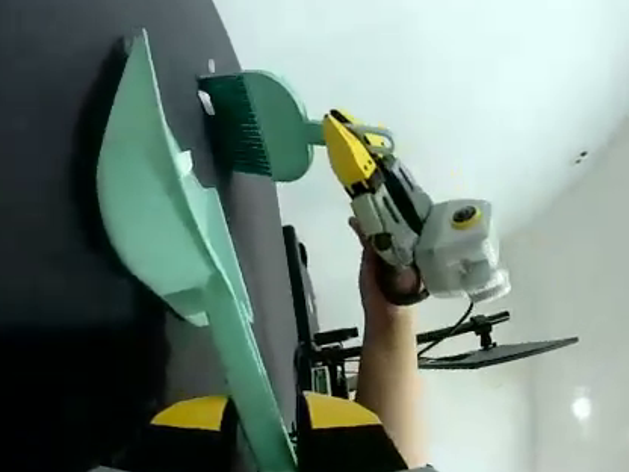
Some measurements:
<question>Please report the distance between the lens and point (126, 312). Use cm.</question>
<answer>11.0 cm.</answer>
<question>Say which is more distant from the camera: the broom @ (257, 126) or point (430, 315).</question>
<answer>The farther one is point (430, 315).</answer>
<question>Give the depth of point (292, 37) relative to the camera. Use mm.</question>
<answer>The depth is 590 mm.</answer>
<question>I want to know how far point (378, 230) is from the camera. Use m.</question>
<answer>Maybe 0.254 m.</answer>
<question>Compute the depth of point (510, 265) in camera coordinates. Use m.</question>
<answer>The depth is 2.329 m.</answer>
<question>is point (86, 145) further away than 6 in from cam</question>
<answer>no</answer>
